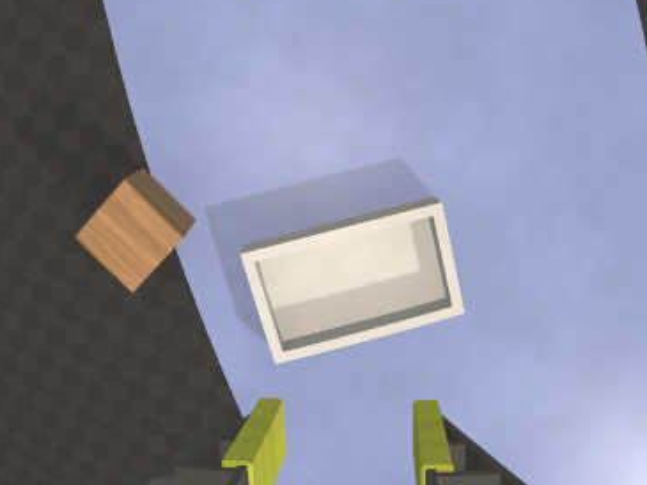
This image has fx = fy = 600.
The distance from the tray at (353, 278) to the block at (135, 229) is 12 cm.
The picture puts the tray at (353, 278) at a depth of 32 cm.
The block at (135, 229) is at a depth of 27 cm.
Measured from the camera, the spot at (335, 43) is 29 cm away.
The spot at (360, 200) is at a depth of 31 cm.
The depth at the spot at (562, 344) is 34 cm.
The estimated depth of the spot at (417, 280) from the camera is 32 cm.
Measured from the camera, the spot at (507, 303) is 33 cm away.
